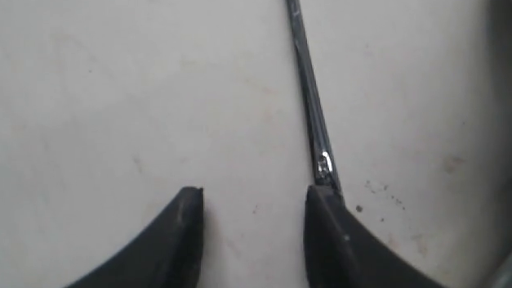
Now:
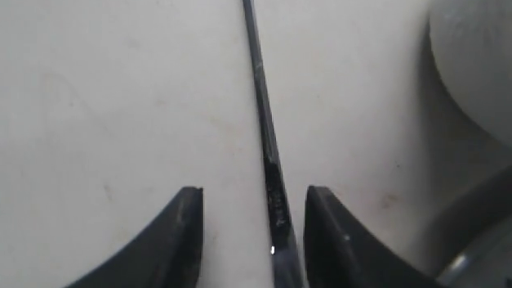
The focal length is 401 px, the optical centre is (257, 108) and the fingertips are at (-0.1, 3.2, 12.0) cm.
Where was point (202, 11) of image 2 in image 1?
out of view
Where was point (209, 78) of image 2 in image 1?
[240, 32]
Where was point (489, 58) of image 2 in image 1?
out of view
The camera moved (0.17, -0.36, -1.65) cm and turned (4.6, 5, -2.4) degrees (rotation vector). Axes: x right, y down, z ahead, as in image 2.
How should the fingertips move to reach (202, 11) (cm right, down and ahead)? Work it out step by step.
In image 1: out of view, so can't triangulate
Depth: about 14.4 cm
Right of the camera = (x - centre x) * depth / focal length = (202 - 257) * 14.4 / 401 = -2.0 cm
Down from the camera = (y - centre y) * depth / focal length = (11 - 108) * 14.4 / 401 = -3.5 cm
From the fingertips = (right, down, depth) - fingertips = (-2.0, -3.5, 14.4) - (-0.1, 3.2, 12.0) = (-1.9, -6.7, 2.4) cm
Between the fingers? no
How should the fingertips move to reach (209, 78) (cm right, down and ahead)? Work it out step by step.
In image 1: (240, 32)
Lens distortion: small
With the camera's turn undone = (240, 32) rotated by (-4.6, -5, 2.4) degrees = (208, 63)
Parallax in y = 63 - 78 = -15 px
Pixels from centre = 63 - 108 = -45 px
Depth = (focal length * move down - pixels from centre * move ahead) / parallax = (401 * (-0.36) - (-45) * (-1.65)) / (-15) = (-144.36 - 74.25) / (-15) = -218.61 / (-15) = 14.6 cm
Right of the camera = (x - centre x) * depth / focal length = (209 - 257) * 14.6 / 401 = -1.7 cm
Down from the camera = (y - centre y) * depth / focal length = (78 - 108) * 14.6 / 401 = -1.1 cm
From the fingertips = (right, down, depth) - fingertips = (-1.7, -1.1, 14.6) - (-0.1, 3.2, 12.0) = (-1.6, -4.3, 2.6) cm
Between the fingers? no
